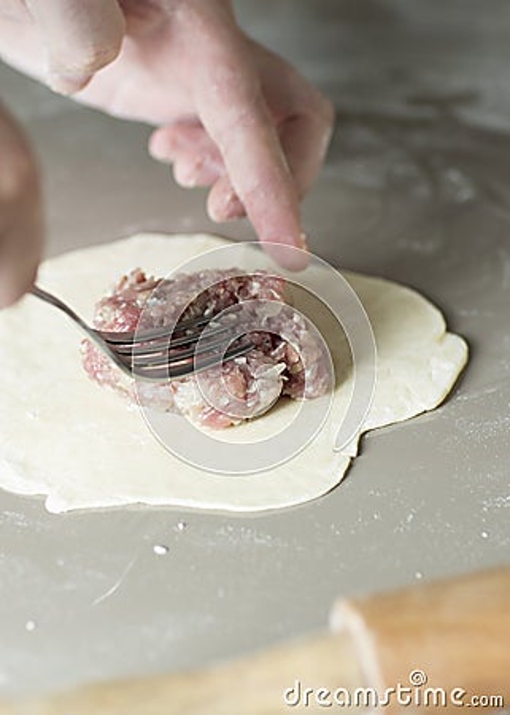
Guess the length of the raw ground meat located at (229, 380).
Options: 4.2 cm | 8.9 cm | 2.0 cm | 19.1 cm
8.9 cm
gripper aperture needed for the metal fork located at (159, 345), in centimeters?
2.0 cm
